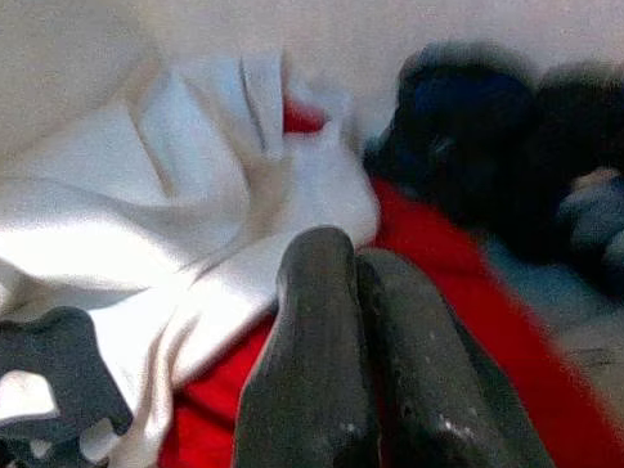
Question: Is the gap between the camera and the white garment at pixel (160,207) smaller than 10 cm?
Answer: no

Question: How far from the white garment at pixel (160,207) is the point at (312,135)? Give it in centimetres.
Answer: Close to 8.9 cm.

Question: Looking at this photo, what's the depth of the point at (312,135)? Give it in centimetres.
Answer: Roughly 25.4 cm from the viewpoint.

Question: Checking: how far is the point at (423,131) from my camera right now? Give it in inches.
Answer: Somewhere near 9.4 in.

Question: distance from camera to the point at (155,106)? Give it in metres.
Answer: Approximately 0.238 m.

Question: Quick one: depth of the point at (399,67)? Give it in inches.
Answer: Around 9.8 in.

